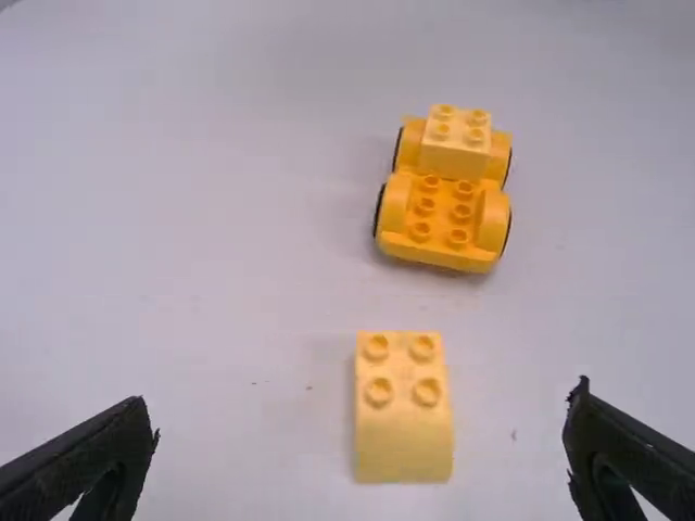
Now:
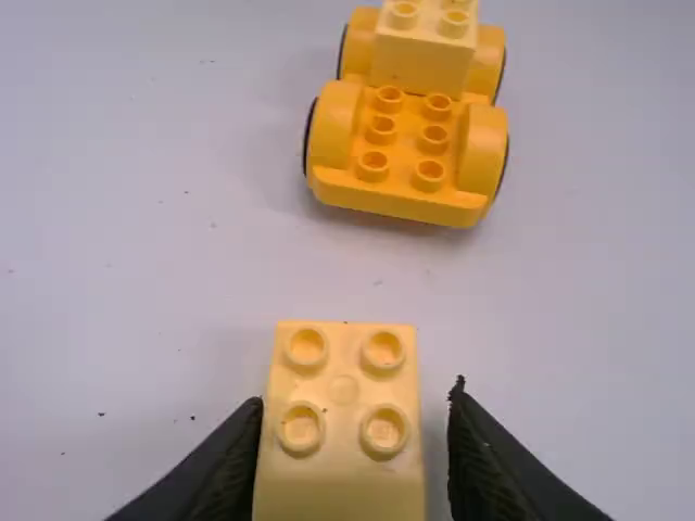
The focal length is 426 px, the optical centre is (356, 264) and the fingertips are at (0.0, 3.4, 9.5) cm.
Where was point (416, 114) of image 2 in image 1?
[449, 195]
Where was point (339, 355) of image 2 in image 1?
[396, 350]
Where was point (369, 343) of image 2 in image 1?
[414, 343]
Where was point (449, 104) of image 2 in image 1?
[471, 189]
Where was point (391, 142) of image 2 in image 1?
[432, 215]
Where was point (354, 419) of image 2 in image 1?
[409, 386]
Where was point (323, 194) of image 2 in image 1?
[386, 250]
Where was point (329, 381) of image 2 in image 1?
[392, 365]
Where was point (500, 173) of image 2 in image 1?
[505, 237]
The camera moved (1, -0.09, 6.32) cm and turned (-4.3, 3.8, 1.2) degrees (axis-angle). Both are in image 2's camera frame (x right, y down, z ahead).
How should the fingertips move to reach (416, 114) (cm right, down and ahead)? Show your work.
Same point in image 1: (449, 195)
Lens distortion: small
Without the rotation = (449, 195) rotated by (4.3, -3.8, -1.2) degrees = (419, 161)
Parallax in y = 161 - 114 = 47 px
Pixels from centre = 161 - 264 = -103 px
Depth = (focal length × move down - pixels from centre × move ahead) / parallax = (426 × (-0.09) - (-103) × 6.32) / 47 = (-38.34 - (-650.96)) / 47 = 612.62 / 47 = 13.0 cm
Right of the camera = (x - centre x) × depth / focal length = (416 - 356) × 13.0 / 426 = 1.8 cm
Down from the camera = (y - centre y) × depth / focal length = (114 - 264) × 13.0 / 426 = -4.6 cm
From the fingertips = (right, down, depth) - fingertips = (1.8, -4.6, 13.0) - (0.0, 3.4, 9.5) = (1.8, -8.0, 3.5) cm
Between the fingers? no
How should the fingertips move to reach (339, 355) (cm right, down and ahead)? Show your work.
Same point in image 1: (396, 350)
Lens distortion: small
Without the rotation = (396, 350) rotated by (4.3, -3.8, -1.2) degrees = (369, 316)
Parallax in y = 316 - 355 = -39 px
Pixels from centre = 316 - 264 = 52 px
Depth = (focal length × move down - pixels from centre × move ahead) / parallax = (426 × (-0.09) - 52 × 6.32) / (-39) = (-38.34 - 328.64) / (-39) = -366.98 / (-39) = 9.4 cm
Right of the camera = (x - centre x) × depth / focal length = (339 - 356) × 9.4 / 426 = -0.4 cm
Down from the camera = (y - centre y) × depth / focal length = (355 - 264) × 9.4 / 426 = 2.0 cm
From the fingertips = (right, down, depth) - fingertips = (-0.4, 2.0, 9.4) - (0.0, 3.4, 9.5) = (-0.4, -1.4, -0.1) cm
Between the fingers? maybe
